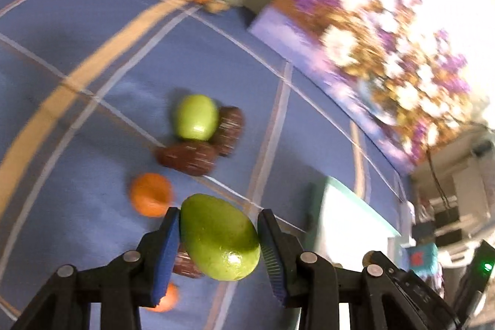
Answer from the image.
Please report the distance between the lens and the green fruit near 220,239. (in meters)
0.101 m.
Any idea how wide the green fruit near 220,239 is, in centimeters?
3.5 cm.
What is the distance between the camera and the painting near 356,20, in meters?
0.305 m.
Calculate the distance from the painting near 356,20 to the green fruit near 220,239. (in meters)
0.430 m.
